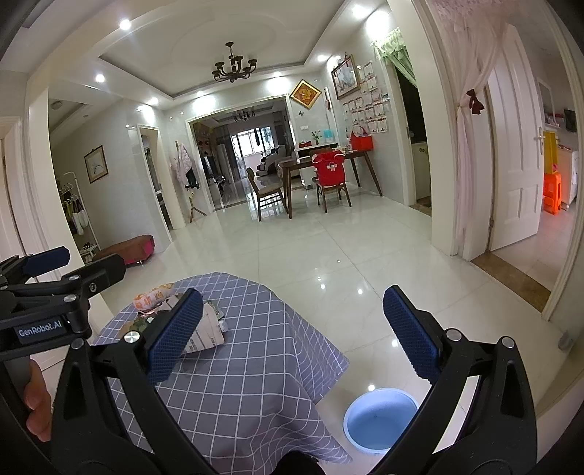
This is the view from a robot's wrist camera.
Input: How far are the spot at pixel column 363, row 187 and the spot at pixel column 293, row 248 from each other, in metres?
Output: Approx. 2.01 m.
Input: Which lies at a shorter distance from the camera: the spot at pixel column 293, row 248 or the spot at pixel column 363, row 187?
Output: The spot at pixel column 293, row 248.
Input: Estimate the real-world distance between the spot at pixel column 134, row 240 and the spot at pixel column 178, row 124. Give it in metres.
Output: Approx. 2.48 m.
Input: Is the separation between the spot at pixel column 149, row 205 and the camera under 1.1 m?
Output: No.
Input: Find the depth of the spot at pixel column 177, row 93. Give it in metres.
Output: Approx. 3.28 m.
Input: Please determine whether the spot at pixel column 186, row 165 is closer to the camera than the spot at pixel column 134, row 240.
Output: No.
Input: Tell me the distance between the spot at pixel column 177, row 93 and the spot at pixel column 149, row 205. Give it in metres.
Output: Approx. 2.24 m.
